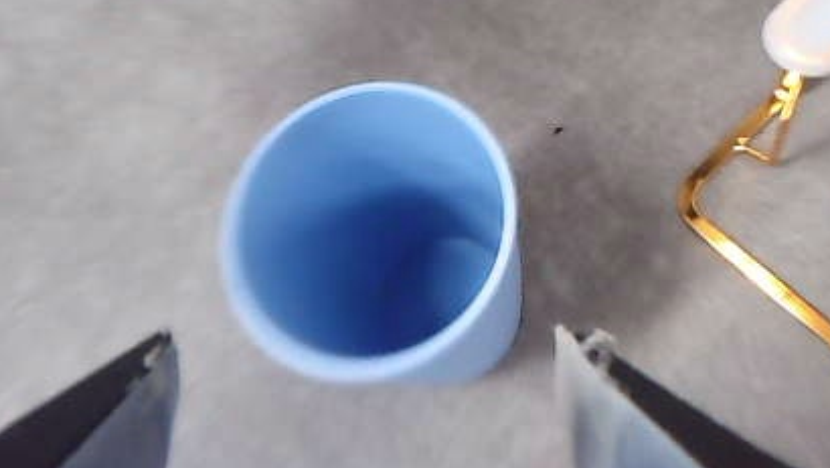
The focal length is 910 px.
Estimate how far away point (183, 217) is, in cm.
38.2
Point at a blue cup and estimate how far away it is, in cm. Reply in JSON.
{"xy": [371, 258], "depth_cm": 33.1}
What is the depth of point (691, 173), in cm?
33.2
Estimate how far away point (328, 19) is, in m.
0.397
